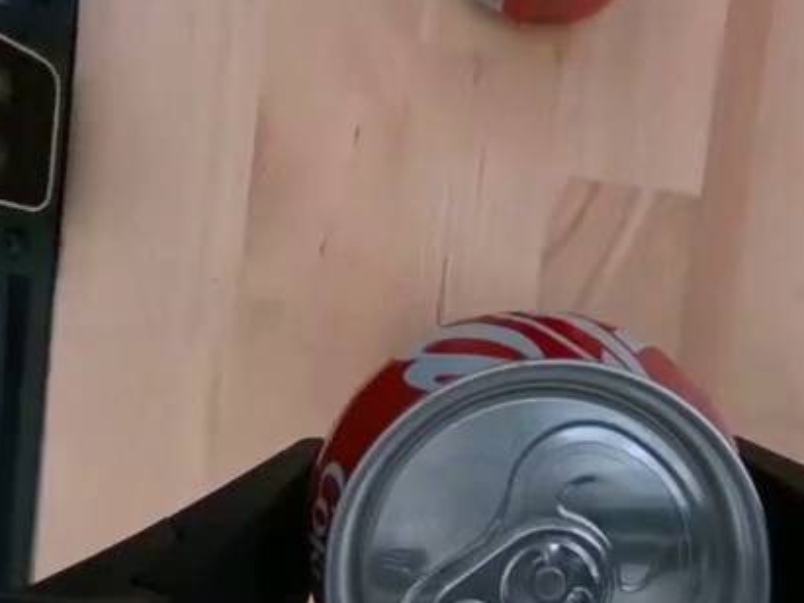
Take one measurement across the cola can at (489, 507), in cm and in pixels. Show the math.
Actual size: about 5.8 cm
Edge pixels: (310, 507), (759, 507)
Apparent size = 759 - 310 = 449 px
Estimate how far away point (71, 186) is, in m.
0.194
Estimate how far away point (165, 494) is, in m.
0.201
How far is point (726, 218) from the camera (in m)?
0.197
